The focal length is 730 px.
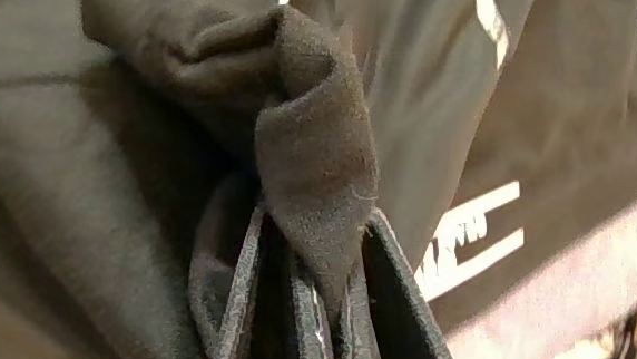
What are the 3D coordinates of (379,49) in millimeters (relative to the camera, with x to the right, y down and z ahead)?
(22, -50, 287)

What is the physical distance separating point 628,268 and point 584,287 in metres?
0.050

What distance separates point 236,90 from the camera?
121 millimetres

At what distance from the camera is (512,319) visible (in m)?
0.372

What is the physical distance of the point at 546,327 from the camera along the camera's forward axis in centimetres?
39.6

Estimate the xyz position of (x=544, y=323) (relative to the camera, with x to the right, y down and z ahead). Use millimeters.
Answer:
(119, 77, 393)

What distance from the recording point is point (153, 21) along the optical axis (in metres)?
0.132

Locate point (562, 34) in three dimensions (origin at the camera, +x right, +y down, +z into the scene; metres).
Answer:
(0.118, -0.071, 0.372)

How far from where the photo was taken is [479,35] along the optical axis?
305mm

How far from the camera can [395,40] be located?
287mm

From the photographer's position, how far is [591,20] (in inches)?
15.09

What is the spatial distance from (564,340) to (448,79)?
201 mm

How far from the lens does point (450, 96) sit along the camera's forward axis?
28.7 centimetres

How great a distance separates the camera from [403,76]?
280 mm
